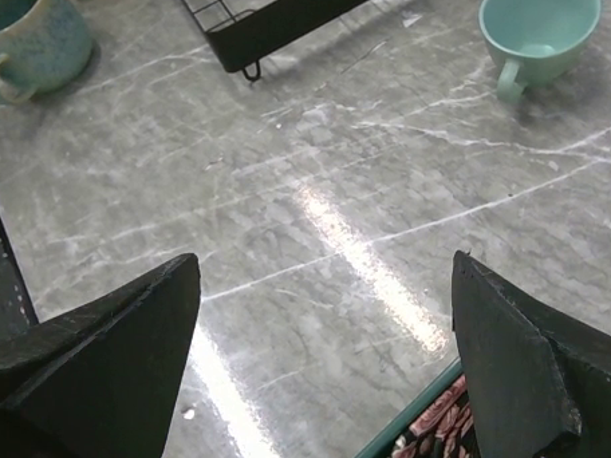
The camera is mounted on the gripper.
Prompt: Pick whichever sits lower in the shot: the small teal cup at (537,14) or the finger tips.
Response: The finger tips are lower in the shot.

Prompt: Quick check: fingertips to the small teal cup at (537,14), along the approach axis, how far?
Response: Around 0.312 m to go.

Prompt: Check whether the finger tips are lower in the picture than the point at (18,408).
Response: No.

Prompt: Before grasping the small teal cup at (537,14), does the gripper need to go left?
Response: No

